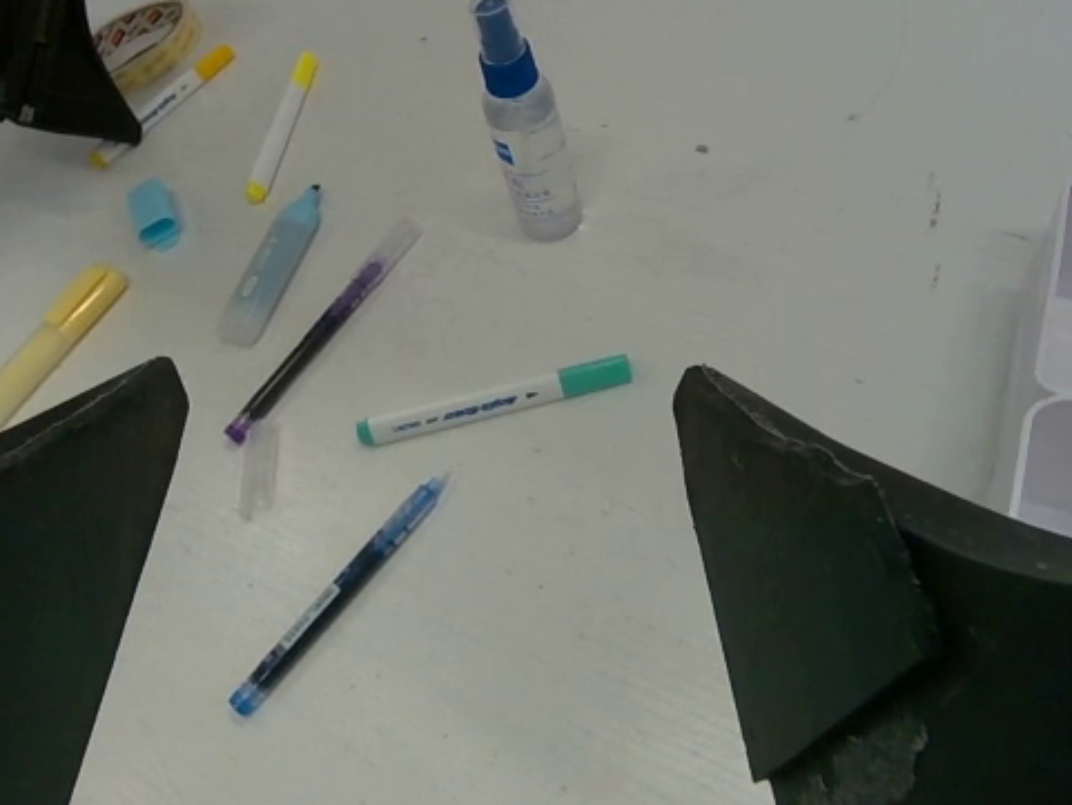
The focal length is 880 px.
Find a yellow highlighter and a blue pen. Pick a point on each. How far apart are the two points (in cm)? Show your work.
Yellow highlighter: pixel (79, 308), depth ≈ 47.4 cm
Blue pen: pixel (371, 556), depth ≈ 35.1 cm
Gap in the image plane ≈ 19.8 cm
Depth gap = 47.4 − 35.1 = 12.3 cm
Distance = √(gap in the image plane² + depth gap²) = √(19.8² + 12.3²) = 23.3 cm
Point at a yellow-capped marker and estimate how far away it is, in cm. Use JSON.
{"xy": [264, 175], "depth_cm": 51.5}
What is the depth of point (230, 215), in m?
0.51
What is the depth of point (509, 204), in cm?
45.4
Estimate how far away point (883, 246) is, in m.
0.38
